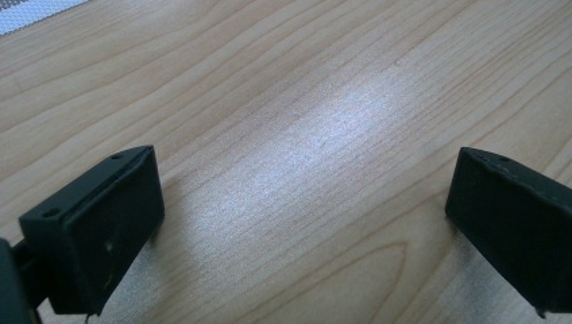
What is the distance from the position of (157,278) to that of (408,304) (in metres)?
0.07

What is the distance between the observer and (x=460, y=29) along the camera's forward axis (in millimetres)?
127

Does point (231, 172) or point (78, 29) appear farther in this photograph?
point (78, 29)

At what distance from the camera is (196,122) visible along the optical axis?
0.352ft

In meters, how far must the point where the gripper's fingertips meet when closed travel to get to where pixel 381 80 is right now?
0.05

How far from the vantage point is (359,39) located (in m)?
0.12

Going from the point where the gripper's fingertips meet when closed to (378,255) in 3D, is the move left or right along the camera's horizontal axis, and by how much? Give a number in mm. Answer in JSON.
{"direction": "right", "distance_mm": 18}

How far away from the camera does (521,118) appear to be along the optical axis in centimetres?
10.9

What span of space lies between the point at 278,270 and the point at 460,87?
0.10 m

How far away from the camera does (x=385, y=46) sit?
12.2 cm

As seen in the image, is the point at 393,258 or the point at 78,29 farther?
the point at 78,29

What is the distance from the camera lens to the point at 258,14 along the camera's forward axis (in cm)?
12.9

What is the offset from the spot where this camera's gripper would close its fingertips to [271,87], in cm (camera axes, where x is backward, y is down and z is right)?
(-0.1, -3.6, -1.6)

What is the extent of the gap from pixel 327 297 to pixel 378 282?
0.053 feet

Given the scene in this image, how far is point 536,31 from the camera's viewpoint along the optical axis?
0.415 ft

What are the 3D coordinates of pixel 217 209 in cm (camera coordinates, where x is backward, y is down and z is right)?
(-9.4, 1.6, -2.2)

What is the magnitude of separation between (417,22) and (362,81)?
4.3 centimetres

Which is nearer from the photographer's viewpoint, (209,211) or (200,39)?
(209,211)

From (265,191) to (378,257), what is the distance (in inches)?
1.62

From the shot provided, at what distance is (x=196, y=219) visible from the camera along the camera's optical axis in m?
0.09

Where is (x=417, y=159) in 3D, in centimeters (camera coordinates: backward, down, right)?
(-10.2, -0.1, 4.7)

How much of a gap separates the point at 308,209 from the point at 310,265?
0.02 m

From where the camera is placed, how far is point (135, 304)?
3.29 inches

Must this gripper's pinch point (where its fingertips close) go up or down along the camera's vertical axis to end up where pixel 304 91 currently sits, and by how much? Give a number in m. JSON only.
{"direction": "up", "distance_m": 0.034}

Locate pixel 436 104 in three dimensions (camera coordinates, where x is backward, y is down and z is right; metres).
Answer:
(-0.111, -0.022, 0.058)
